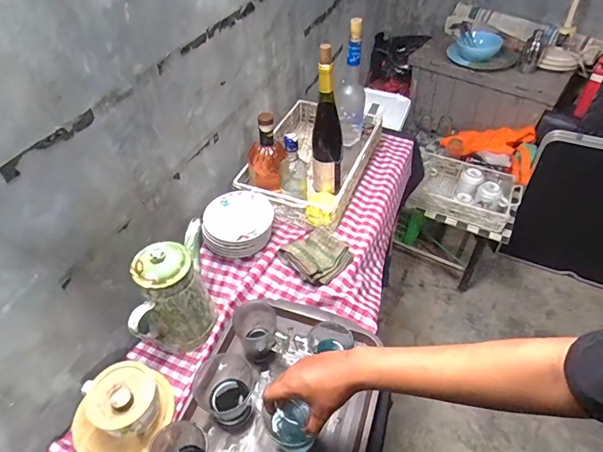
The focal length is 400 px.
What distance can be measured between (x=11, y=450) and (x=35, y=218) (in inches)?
14.07

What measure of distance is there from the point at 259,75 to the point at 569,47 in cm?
150.0

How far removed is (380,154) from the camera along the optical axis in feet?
3.727

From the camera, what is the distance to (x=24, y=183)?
19.81 inches

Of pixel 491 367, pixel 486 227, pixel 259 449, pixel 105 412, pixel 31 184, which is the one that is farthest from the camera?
pixel 486 227

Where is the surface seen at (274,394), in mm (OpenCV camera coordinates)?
(-36, 225, 539)

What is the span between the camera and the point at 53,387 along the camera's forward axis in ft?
2.109

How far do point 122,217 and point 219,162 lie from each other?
297 mm

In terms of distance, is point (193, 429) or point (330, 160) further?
point (330, 160)

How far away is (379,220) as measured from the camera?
97.4 cm

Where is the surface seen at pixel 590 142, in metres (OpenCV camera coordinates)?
(1.067, -0.310, 1.495)

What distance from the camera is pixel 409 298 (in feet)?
5.690

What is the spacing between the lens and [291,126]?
47.01 inches

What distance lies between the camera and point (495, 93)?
1.641 m

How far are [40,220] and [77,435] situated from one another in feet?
1.181

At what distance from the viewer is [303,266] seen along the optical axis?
0.840m

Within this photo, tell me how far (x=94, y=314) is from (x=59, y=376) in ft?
0.345

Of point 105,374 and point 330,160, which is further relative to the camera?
point 330,160

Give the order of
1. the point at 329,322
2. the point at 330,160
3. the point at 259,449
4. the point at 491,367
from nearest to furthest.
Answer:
the point at 491,367, the point at 259,449, the point at 329,322, the point at 330,160

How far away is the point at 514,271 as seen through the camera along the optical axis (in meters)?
1.883

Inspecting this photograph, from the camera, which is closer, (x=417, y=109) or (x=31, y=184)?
(x=31, y=184)

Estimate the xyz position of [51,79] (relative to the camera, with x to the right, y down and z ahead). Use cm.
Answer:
(-30.7, -18.0, 49.8)

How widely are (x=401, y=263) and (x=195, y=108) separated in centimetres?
132.8
